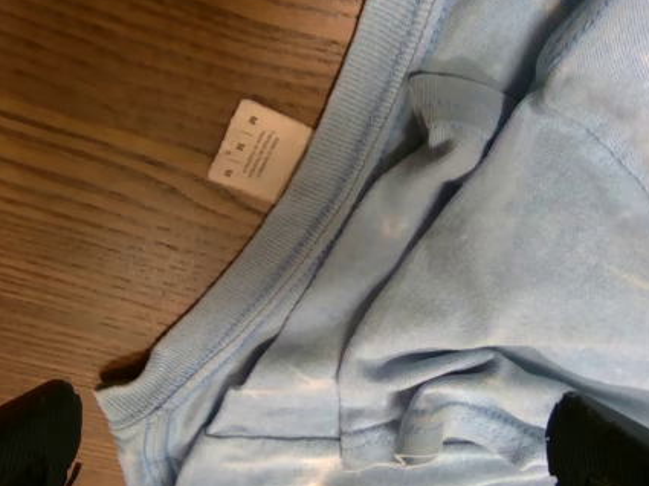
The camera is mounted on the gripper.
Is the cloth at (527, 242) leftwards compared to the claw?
No
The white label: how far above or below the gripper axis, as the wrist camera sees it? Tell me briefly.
Should be 3.3 cm up.
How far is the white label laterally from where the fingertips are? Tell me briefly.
1.4 cm to the left or so.
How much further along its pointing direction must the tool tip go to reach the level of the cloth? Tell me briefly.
5.8 cm forward.
